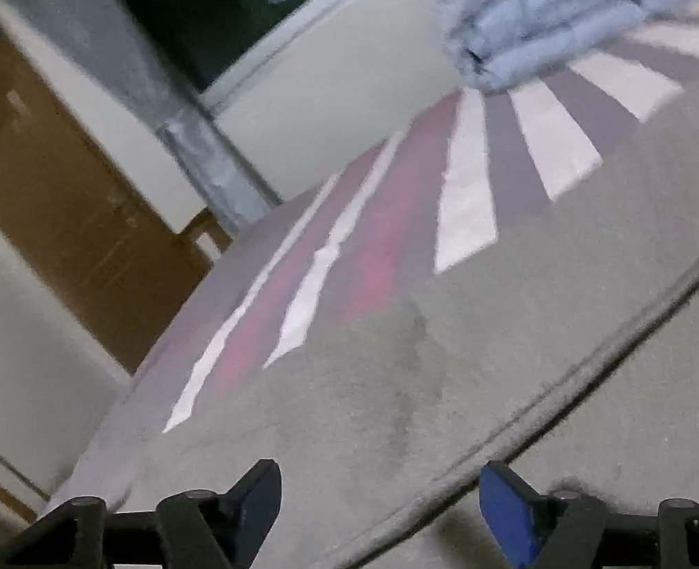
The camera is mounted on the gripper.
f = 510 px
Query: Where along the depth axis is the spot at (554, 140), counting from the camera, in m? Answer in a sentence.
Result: I'd estimate 0.427 m.
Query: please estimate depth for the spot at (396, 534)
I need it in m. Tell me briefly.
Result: Close to 0.169 m.
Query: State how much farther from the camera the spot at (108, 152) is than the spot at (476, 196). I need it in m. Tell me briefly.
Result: 1.471 m.
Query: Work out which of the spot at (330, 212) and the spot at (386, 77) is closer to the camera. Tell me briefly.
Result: Should be the spot at (330, 212).
